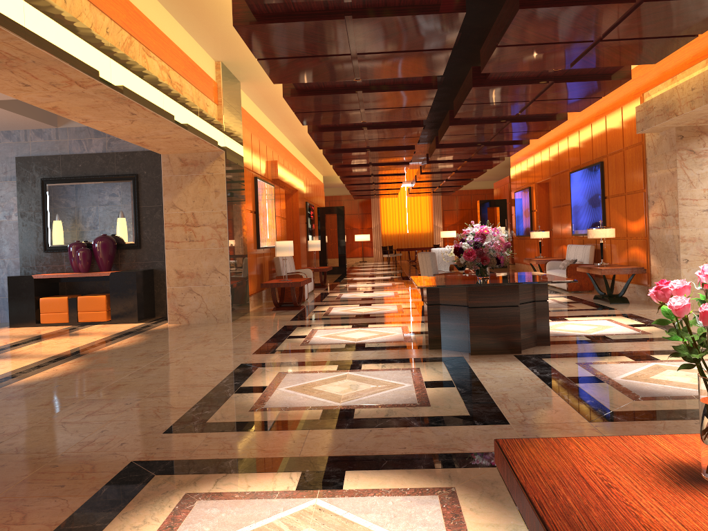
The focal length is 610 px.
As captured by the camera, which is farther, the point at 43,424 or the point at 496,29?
the point at 496,29

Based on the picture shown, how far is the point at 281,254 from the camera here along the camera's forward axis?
11.1 m

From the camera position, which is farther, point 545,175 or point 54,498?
point 545,175

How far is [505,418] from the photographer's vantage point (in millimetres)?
4104

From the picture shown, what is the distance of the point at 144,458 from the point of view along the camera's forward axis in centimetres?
361

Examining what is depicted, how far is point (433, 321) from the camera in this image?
265 inches

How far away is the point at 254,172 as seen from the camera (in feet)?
40.8

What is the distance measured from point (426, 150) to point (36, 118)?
42.7ft

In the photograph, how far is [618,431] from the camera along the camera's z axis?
3.74 meters

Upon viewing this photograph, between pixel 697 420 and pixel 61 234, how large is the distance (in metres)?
10.3

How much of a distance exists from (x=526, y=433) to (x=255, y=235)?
9.00 m

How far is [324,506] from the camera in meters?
2.86

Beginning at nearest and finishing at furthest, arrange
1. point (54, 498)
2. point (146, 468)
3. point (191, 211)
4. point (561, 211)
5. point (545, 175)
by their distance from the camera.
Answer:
1. point (54, 498)
2. point (146, 468)
3. point (191, 211)
4. point (561, 211)
5. point (545, 175)

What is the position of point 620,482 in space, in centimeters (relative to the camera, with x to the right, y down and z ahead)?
(74, 67, 170)

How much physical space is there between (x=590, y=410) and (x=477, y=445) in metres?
1.09

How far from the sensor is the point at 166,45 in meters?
7.49

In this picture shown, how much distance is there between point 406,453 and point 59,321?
334 inches

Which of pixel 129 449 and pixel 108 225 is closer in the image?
pixel 129 449

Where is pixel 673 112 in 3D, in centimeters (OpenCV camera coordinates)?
(442, -178, 846)

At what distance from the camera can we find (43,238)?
36.0ft

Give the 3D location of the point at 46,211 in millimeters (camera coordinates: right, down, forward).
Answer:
(-5512, -534, 10988)

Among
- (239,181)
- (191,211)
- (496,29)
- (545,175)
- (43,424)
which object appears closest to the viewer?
(43,424)

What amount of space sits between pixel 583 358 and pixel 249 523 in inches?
165
